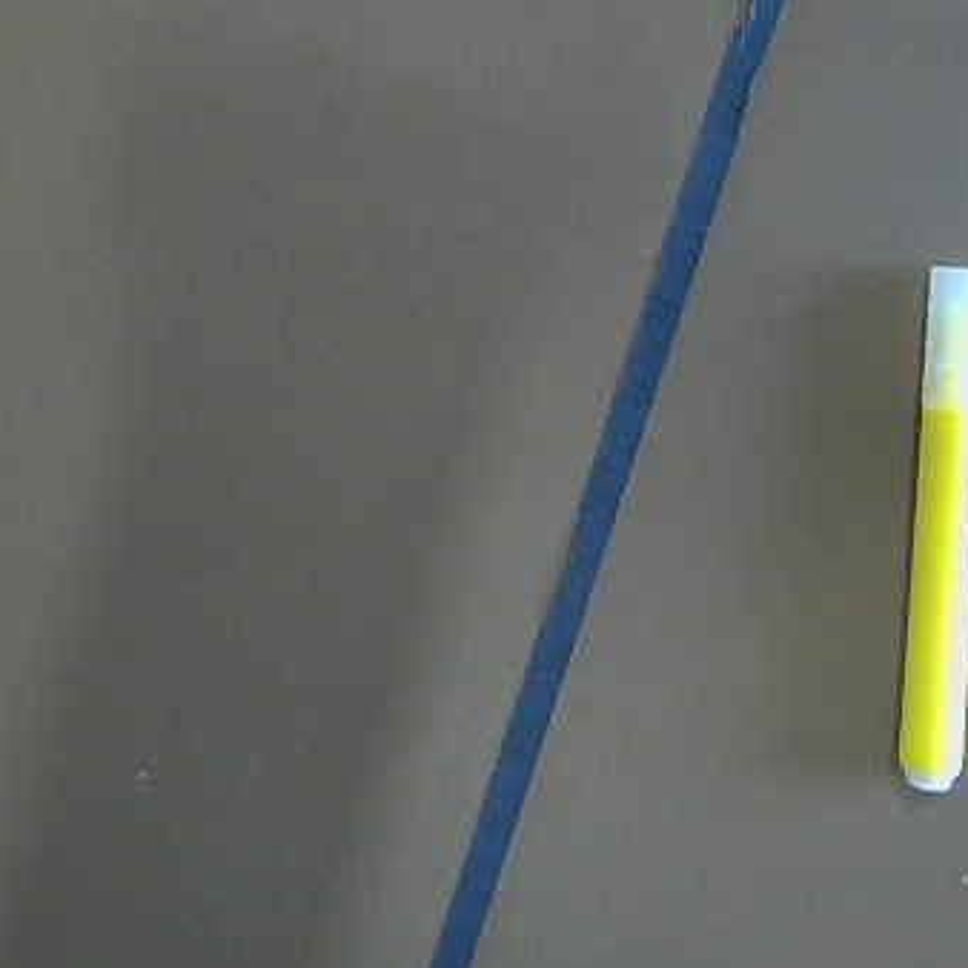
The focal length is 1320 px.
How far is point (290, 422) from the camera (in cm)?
34.5
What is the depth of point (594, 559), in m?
0.345
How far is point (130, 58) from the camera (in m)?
0.342
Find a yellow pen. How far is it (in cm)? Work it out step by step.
Pixel: (943, 545)
Opposite edges: (928, 792), (961, 266)
Apparent span = √((961 − 928)² + (792 − 266)²) = 527 px
Real span ≈ 13.5 cm
Depth = focal length × real span / apparent span = 1320 × 13.5 / 527 = 33.8 cm
